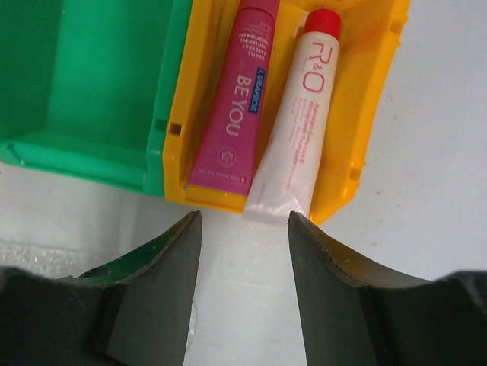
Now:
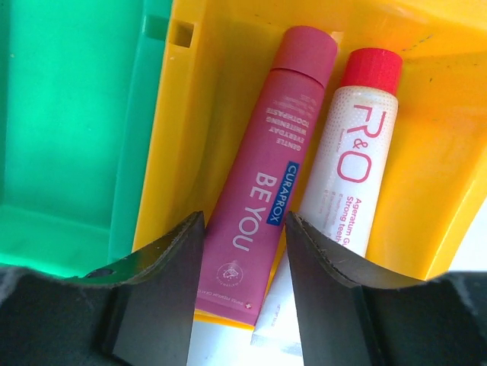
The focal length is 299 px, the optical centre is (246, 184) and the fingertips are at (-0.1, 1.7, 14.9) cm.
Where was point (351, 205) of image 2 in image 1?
[312, 107]
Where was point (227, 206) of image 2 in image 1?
[219, 102]
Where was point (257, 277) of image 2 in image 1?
[246, 157]
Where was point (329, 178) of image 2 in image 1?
[298, 89]
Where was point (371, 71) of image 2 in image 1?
[322, 23]
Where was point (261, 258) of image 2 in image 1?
[247, 140]
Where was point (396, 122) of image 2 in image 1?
[339, 55]
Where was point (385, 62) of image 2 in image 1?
[330, 18]
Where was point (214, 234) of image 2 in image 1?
[212, 124]
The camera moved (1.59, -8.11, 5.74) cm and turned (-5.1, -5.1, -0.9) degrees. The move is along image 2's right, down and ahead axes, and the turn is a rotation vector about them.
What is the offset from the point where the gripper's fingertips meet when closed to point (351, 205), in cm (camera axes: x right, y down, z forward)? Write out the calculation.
Match in image 1: (312, 107)
Lens distortion: small
With the camera's turn undone = (312, 107) rotated by (5.1, 5.1, 0.9) degrees = (344, 77)
Disparity in y = 77 - 205 = -128 px
Pixels from centre = 77 - 184 = -107 px
Depth = (focal length · move down - pixels from centre · move ahead) / disparity = (299 · (-8.11) - (-107) · 5.74) / (-128) = (-2424.89 - (-614.18)) / (-128) = -1810.71 / (-128) = 14.1 cm
Right of the camera = (x - centre x) · depth / focal length = (351 - 246) · 14.1 / 299 = 5.0 cm
Down from the camera = (y - centre y) · depth / focal length = (205 - 184) · 14.1 / 299 = 1.0 cm
From the fingertips = (right, down, depth) - fingertips = (5.0, 1.0, 14.1) - (-0.1, 1.7, 14.9) = (5.1, -0.7, -0.8) cm
Would the fingertips close on that exact spot? no
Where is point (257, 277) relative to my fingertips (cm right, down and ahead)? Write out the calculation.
Match in image 1: (246, 157)
Lens distortion: small
With the camera's turn undone = (246, 157) rotated by (5.1, 5.1, 0.9) degrees = (274, 130)
Disparity in y = 130 - 277 = -147 px
Pixels from centre = 130 - 184 = -54 px
Depth = (focal length · move down - pixels from centre · move ahead) / disparity = (299 · (-8.11) - (-54) · 5.74) / (-147) = (-2424.89 - (-309.96)) / (-147) = -2114.93 / (-147) = 14.4 cm
Right of the camera = (x - centre x) · depth / focal length = (257 - 246) · 14.4 / 299 = 0.5 cm
Down from the camera = (y - centre y) · depth / focal length = (277 - 184) · 14.4 / 299 = 4.5 cm
From the fingertips = (right, down, depth) - fingertips = (0.5, 4.5, 14.4) - (-0.1, 1.7, 14.9) = (0.6, 2.8, -0.5) cm
Would the fingertips close on that exact spot? maybe
